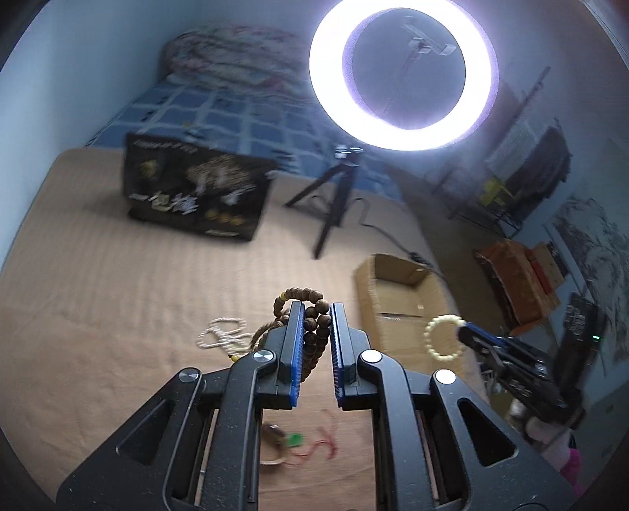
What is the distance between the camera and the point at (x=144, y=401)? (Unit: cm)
~18.5 cm
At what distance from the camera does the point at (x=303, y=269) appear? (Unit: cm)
~41.4 cm
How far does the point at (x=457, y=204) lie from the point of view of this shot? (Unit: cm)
~203.5 cm
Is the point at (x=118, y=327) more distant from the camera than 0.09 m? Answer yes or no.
yes
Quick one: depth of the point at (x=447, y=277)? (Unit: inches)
~48.7 in
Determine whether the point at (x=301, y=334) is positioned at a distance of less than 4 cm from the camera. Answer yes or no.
no
